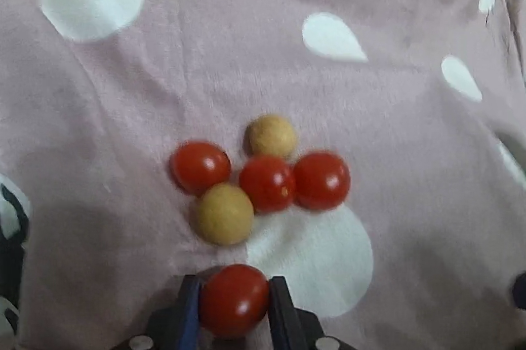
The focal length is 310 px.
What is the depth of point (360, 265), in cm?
14.8
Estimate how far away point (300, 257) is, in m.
0.148
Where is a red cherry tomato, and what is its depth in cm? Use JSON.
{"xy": [199, 166], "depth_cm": 14.7}
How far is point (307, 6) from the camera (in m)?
0.218
